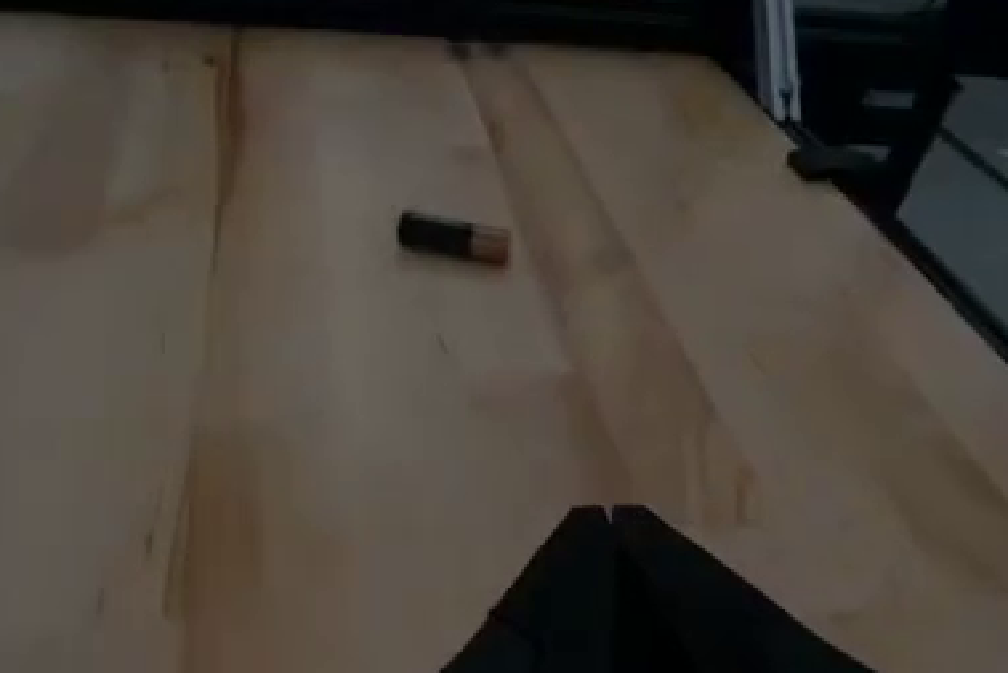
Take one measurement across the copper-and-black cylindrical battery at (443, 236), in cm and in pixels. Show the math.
Physical size ≈ 4.8 cm
Edge pixels: (401, 228), (510, 250)
Size in the image = √((510 - 401)² + (250 - 228)²) = 111 px
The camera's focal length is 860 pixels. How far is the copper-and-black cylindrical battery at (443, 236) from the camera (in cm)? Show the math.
Depth = focal length · physical size / size in the image = 860 · 4.8 / 111 = 37.2 cm
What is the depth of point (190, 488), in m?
0.260
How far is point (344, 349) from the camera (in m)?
0.320
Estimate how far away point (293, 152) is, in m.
0.428
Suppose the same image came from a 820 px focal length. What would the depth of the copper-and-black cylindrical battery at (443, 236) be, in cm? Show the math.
Depth = focal length · physical size / size in the image = 820 · 4.8 / 111 = 35.5 cm
